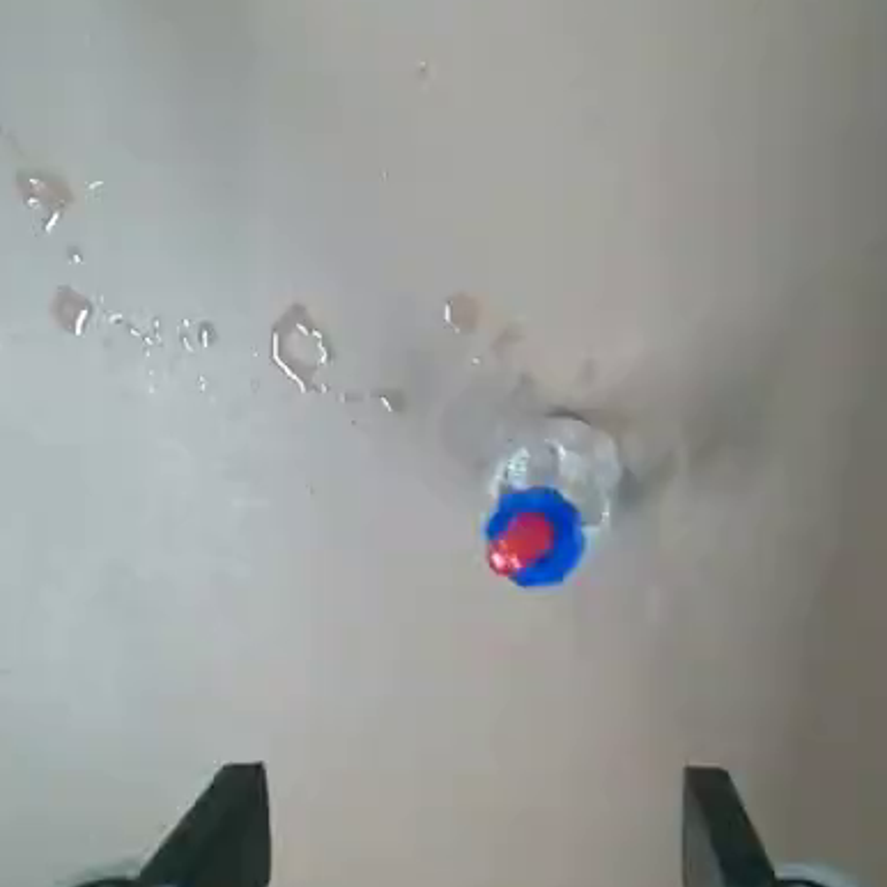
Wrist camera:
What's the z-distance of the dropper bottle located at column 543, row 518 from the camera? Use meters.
approximately 0.312 meters
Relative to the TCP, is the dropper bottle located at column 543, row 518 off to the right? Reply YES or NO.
YES
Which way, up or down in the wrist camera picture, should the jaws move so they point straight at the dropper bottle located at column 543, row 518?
up
